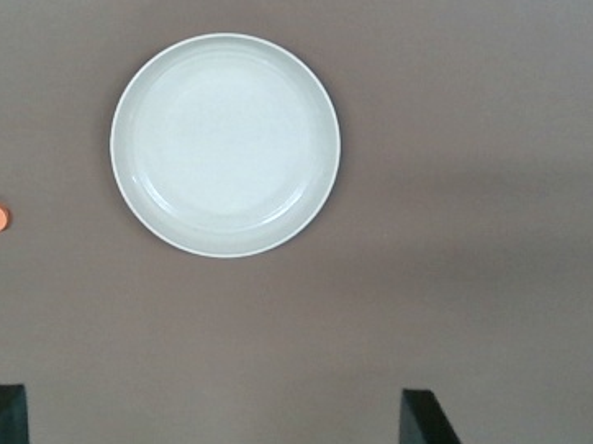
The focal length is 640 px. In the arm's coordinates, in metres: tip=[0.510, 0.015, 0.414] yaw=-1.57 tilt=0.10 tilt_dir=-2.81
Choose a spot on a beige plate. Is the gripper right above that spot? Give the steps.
Beige plate: pixel (226, 146)
Going straight down, the gripper lands at: (228, 141)
Offset right in the image ≈ -0.001 m
Offset up in the image ≈ -0.005 m
Image right, in the arm's axes = (cos(yaw), sin(yaw)) = (cos(-1.57), sin(-1.57)) = (0.001, -1.000)
Image up, in the arm's axes = (-sin(yaw), cos(yaw)) = (1.000, 0.001)
Move = offset right * image right + offset up * image up = -0.001 * (0.001, -1.000) + (-0.005) * (1.000, 0.001) = (-0.005, 0.001) m
Target = tip + move = (0.510, 0.015) + (-0.005, 0.001) = (0.505, 0.016) m
Length of the move = sqrt((-0.005)^2 + 0.001^2) = 0.005 m
Lined up (within 0.02 m)? 0.005 < 0.02, so yes
